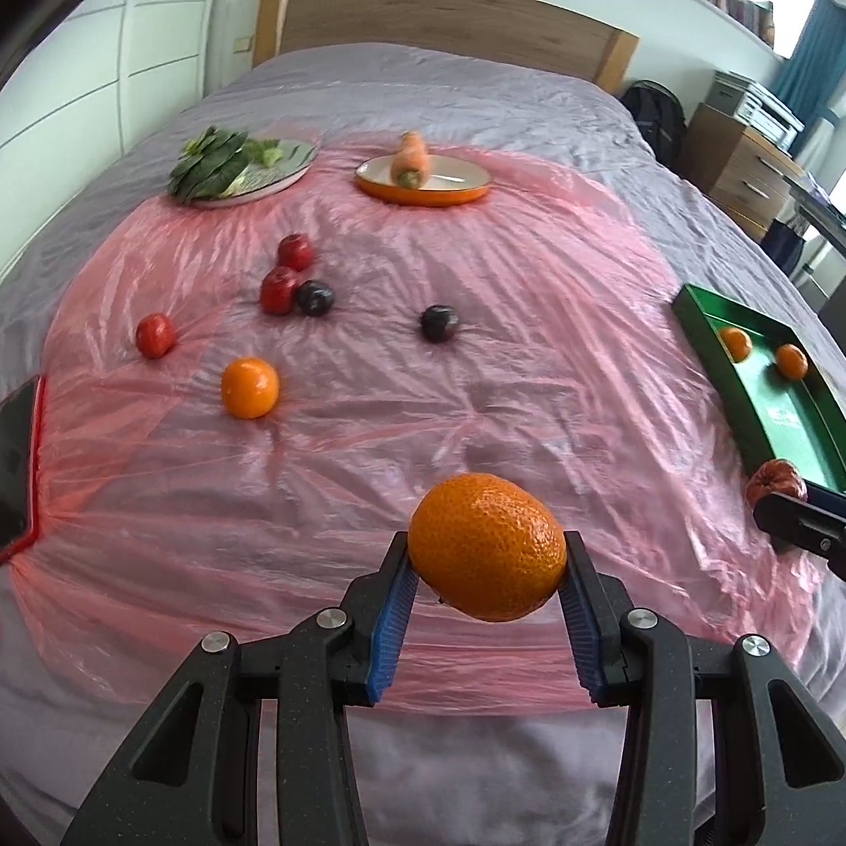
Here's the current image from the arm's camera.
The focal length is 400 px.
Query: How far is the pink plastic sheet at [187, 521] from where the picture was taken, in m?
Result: 0.168 meters
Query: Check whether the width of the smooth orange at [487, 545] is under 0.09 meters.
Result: yes
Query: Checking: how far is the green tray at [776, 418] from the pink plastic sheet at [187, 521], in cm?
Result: 50.1 centimeters
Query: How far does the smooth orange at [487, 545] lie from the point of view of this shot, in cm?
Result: 9.1 centimeters
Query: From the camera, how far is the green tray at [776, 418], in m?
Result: 0.339 meters
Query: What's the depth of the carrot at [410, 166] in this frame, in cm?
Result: 37.4 centimeters
